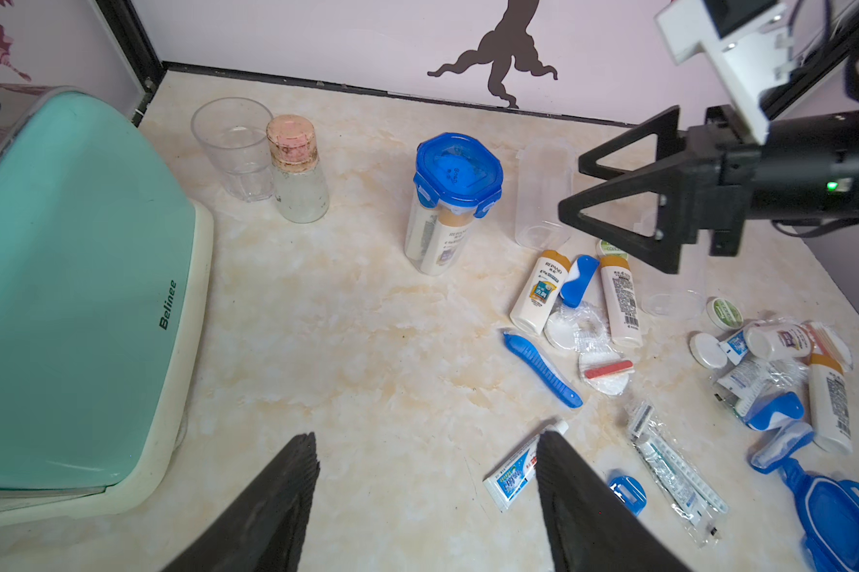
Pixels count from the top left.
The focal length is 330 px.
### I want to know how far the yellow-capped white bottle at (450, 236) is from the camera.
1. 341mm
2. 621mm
1

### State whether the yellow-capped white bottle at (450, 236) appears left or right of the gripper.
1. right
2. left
1

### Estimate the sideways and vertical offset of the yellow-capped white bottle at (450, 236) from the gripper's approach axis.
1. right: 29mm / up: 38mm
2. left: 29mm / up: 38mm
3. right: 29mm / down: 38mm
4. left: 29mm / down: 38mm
3

